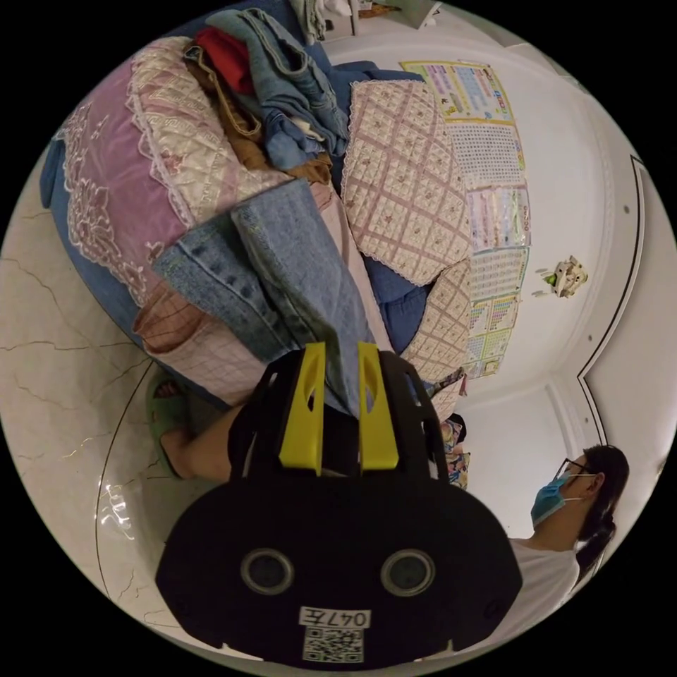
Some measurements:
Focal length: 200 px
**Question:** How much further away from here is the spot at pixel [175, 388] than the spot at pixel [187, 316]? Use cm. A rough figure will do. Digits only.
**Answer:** 42

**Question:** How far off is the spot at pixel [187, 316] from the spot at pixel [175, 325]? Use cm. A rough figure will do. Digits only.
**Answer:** 3

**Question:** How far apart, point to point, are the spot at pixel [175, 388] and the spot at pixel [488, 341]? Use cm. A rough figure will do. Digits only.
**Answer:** 335

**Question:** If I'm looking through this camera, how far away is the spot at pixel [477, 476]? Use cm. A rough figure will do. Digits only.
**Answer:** 270

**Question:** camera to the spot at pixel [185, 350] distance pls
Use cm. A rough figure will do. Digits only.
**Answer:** 26

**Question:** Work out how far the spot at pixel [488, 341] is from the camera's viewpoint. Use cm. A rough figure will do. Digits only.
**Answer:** 242

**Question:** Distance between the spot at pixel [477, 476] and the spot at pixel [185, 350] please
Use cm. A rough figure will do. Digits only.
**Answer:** 447

